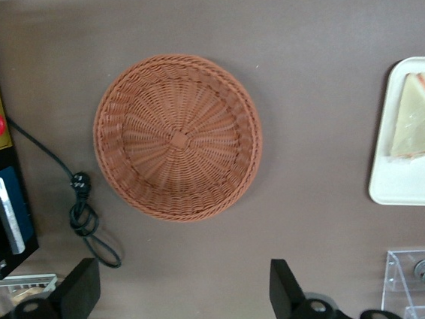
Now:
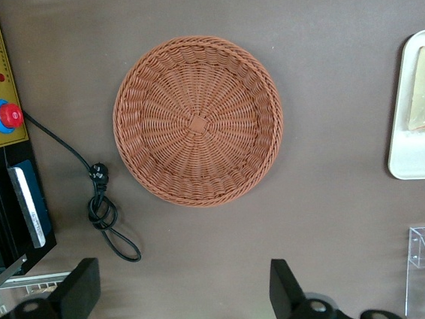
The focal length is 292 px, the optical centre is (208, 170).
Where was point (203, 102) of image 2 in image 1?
[185, 119]
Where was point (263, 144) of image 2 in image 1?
[242, 163]
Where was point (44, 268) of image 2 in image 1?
[27, 269]
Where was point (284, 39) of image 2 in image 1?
[268, 59]
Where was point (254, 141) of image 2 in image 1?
[235, 159]
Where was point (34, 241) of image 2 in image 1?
[12, 248]
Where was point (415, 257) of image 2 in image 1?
[391, 280]
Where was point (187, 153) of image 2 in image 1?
[167, 168]
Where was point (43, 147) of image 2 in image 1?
[27, 154]
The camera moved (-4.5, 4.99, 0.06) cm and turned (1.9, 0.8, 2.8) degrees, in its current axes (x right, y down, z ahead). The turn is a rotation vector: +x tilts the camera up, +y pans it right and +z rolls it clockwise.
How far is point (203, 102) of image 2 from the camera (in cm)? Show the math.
Same point in image 1: (185, 119)
Lens distortion: small
Corrected for the turn = (185, 119) rotated by (-1.9, -0.8, -2.8) degrees = (179, 130)
Disparity in y = 130 - 102 = 28 px
Pixels from centre = 130 - 170 = -40 px
Depth = (focal length · move down - pixels from centre · move ahead) / disparity = (292 · 4.99 - (-40) · 0.06) / 28 = (1457.08 - (-2.4)) / 28 = 1459.48 / 28 = 52.1 cm
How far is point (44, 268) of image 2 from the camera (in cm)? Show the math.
Same point in image 1: (27, 269)
Lens distortion: small
Corrected for the turn = (27, 269) rotated by (-1.9, -0.8, -2.8) degrees = (24, 290)
Disparity in y = 290 - 268 = 22 px
Pixels from centre = 290 - 170 = 120 px
Depth = (focal length · move down - pixels from centre · move ahead) / disparity = (292 · 4.99 - 120 · 0.06) / 22 = (1457.08 - 7.2) / 22 = 1449.88 / 22 = 65.9 cm
